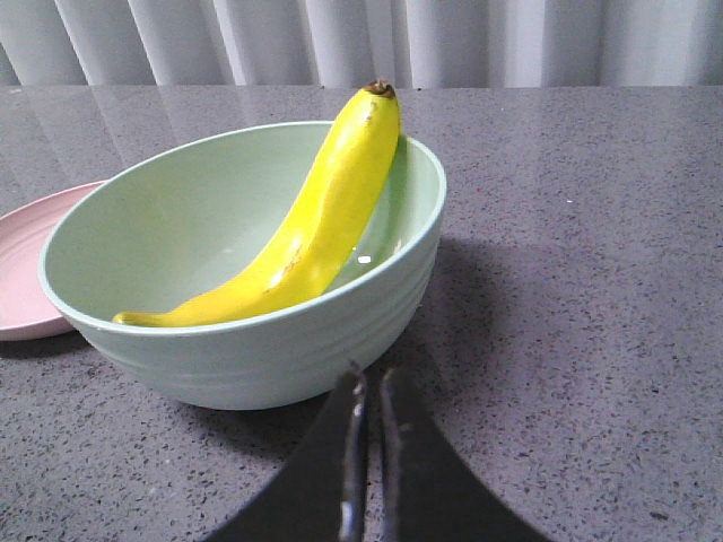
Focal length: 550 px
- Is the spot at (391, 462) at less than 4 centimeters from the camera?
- no
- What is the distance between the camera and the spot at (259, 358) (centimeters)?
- around 20.9 centimeters
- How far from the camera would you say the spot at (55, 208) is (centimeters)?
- around 48.2 centimeters
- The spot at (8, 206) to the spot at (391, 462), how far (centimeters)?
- around 59.1 centimeters
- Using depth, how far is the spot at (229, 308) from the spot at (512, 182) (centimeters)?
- around 26.6 centimeters
